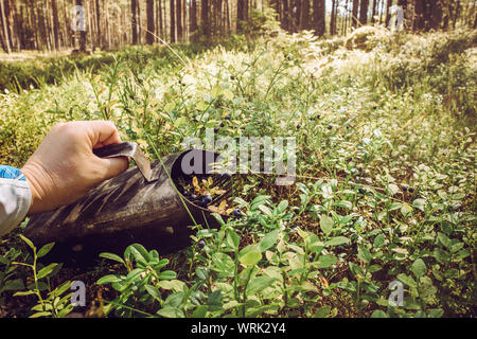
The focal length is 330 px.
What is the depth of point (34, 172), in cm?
31.0
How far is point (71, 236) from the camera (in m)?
0.335
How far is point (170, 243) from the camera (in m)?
0.345
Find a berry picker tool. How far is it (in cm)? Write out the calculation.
Position in the image: (130, 208)
Edge pixels: (35, 244), (228, 176)
Apparent size = sqrt((228 - 35)^2 + (244 - 176)^2) = 205 px
Real size ≈ 21.0 cm
Distance from the camera = focal length * real size / apparent size = 330 * 21.0 / 205 = 33.8 cm
